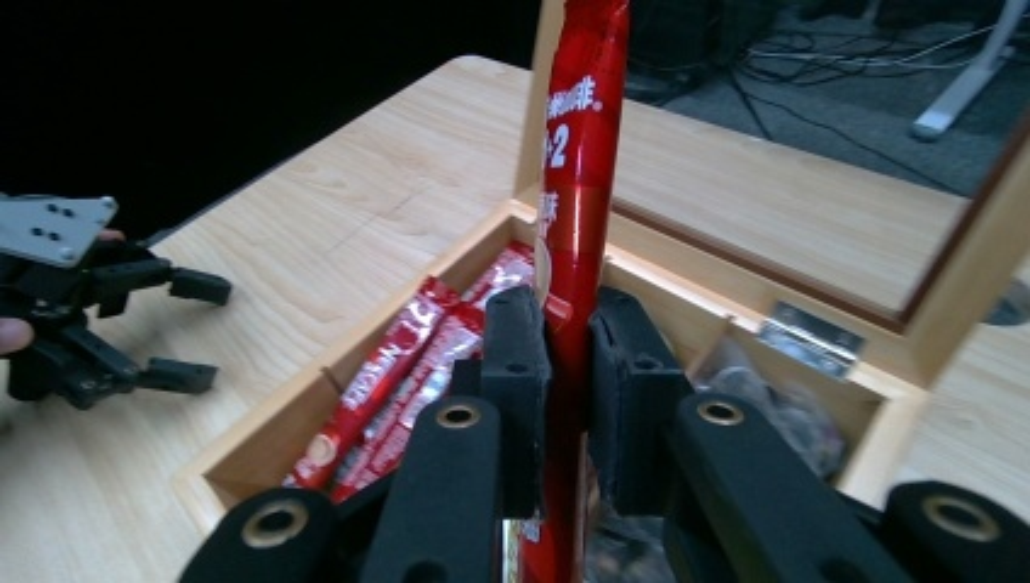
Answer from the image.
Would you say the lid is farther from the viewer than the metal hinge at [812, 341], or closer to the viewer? Farther.
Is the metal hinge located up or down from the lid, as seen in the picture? Down.
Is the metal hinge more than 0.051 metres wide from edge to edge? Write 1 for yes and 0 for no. 0
